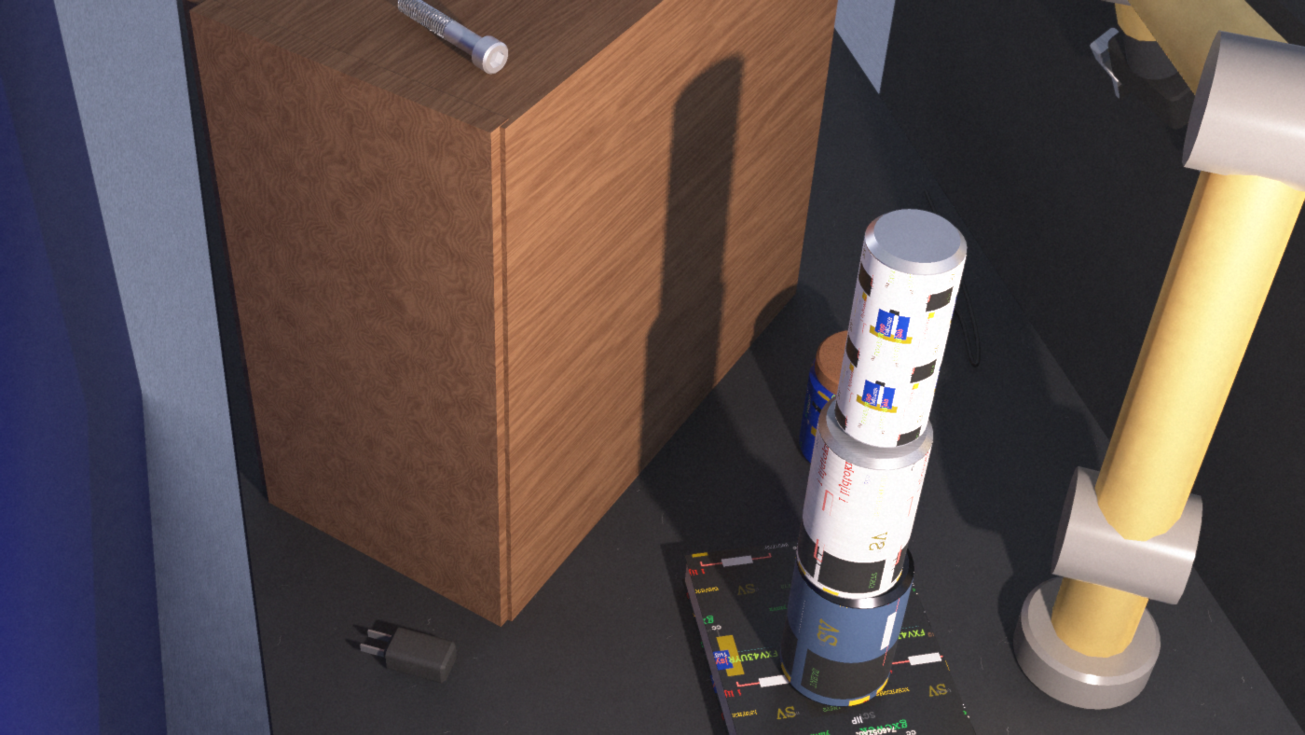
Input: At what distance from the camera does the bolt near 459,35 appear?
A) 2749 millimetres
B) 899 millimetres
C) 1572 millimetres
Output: B
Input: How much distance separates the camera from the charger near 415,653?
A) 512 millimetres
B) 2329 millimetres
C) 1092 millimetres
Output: C
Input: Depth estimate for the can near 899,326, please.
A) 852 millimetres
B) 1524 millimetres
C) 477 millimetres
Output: A
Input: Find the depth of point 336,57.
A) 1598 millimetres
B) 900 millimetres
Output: B
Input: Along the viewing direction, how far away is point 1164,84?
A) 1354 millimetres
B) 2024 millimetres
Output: A
